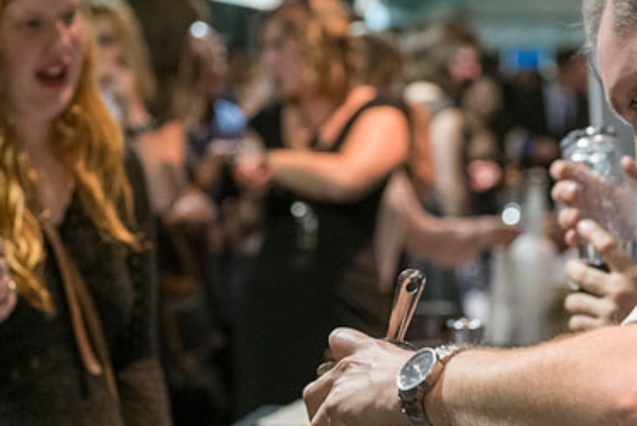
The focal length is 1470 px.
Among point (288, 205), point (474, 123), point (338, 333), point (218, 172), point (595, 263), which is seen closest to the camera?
point (338, 333)

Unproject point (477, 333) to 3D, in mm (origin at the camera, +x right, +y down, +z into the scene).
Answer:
(271, 204, 2486)

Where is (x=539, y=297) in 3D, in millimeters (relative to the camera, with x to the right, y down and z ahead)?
(763, 292, 5049)

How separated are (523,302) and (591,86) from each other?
91.4 inches

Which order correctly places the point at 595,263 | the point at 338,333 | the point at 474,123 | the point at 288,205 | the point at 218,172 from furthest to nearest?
the point at 474,123
the point at 218,172
the point at 288,205
the point at 595,263
the point at 338,333

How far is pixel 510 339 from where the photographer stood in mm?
4875

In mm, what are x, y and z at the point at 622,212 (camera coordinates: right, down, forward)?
(477, -2, 2280)

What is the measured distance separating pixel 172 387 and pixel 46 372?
2573mm

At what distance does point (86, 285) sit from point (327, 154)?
7.18 feet

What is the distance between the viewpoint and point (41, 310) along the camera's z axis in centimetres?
258

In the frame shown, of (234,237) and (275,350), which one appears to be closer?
(275,350)

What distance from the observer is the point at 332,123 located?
16.0 ft

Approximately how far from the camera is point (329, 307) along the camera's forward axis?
15.6 ft

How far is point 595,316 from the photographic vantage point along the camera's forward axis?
2174 millimetres

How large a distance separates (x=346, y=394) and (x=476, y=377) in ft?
0.58

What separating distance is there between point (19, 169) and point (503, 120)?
24.8 feet

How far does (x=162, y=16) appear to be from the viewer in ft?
17.0

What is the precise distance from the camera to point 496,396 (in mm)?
1304

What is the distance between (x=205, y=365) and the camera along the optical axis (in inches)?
213

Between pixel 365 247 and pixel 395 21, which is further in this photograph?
pixel 395 21

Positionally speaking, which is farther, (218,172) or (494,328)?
(218,172)

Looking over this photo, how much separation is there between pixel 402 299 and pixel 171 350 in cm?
350

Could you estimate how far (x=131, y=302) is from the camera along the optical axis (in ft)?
9.18
